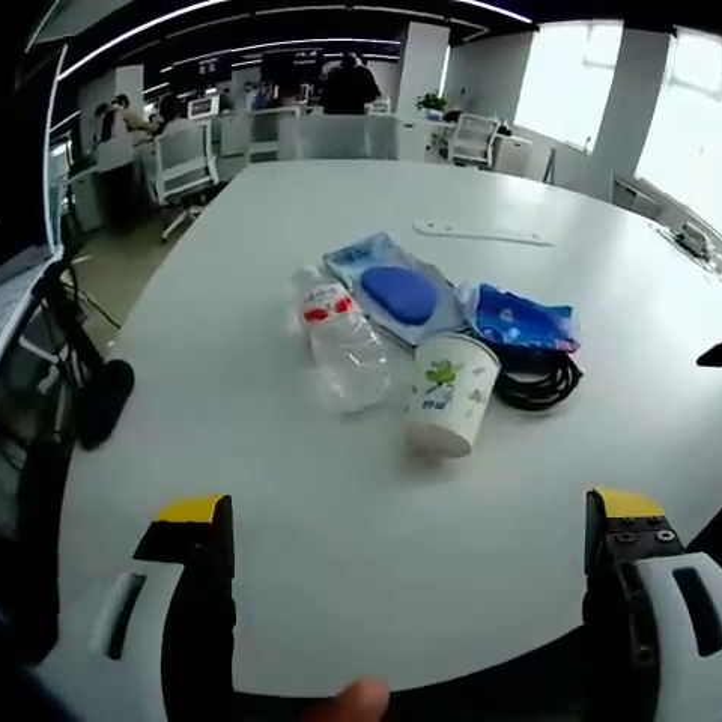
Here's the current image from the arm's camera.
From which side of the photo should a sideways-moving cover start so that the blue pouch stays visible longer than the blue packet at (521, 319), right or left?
right
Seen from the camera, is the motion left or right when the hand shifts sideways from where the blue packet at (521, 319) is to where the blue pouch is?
left
